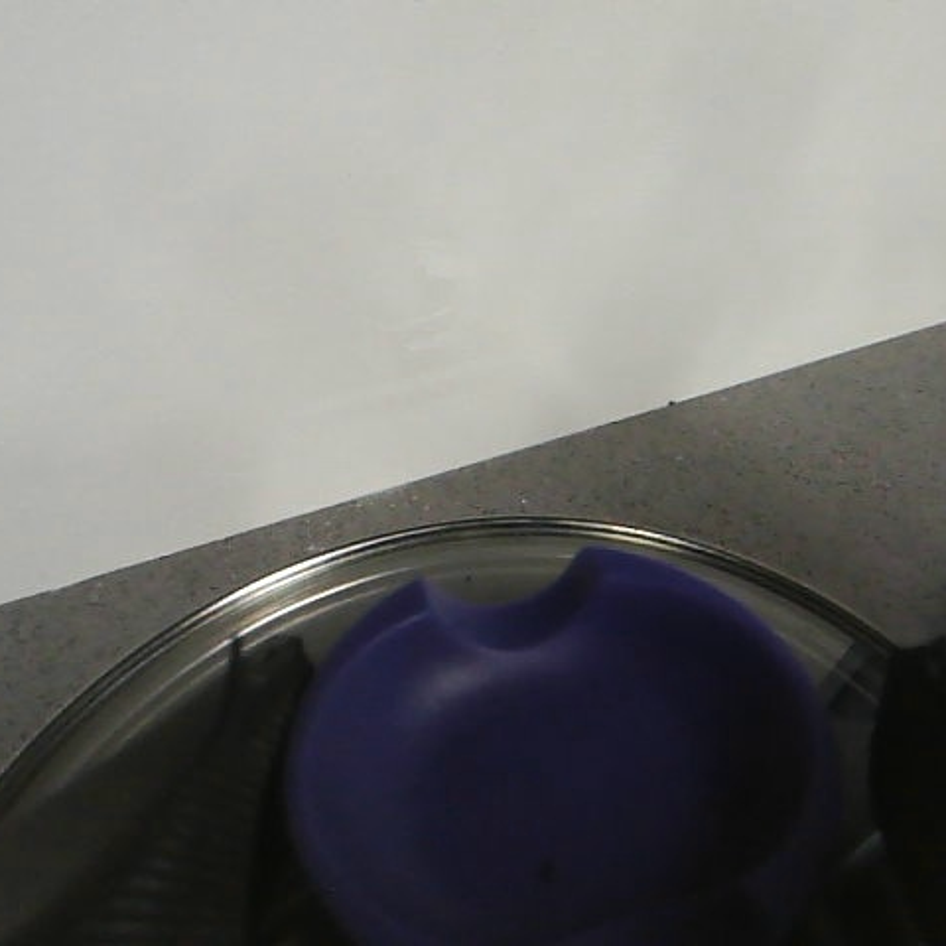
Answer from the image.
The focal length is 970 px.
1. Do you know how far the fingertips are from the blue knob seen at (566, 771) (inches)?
0.5
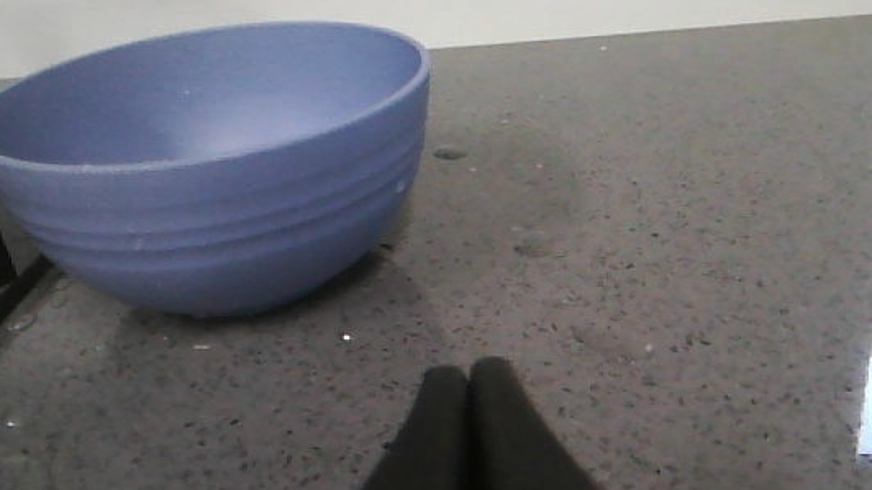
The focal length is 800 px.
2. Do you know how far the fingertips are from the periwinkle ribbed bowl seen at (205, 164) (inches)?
4.7
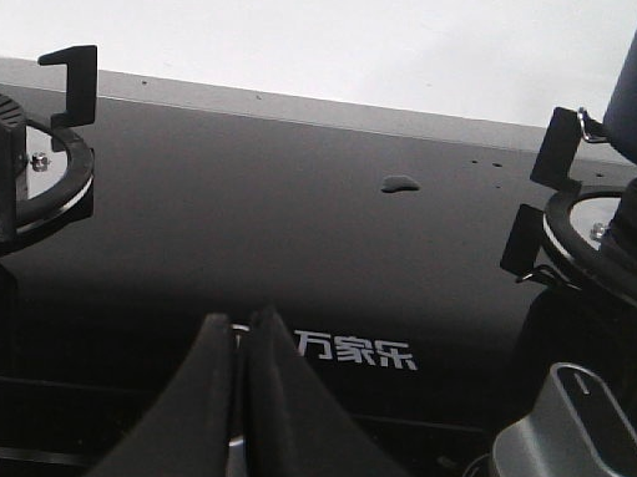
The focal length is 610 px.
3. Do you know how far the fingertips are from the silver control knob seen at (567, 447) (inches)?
4.1
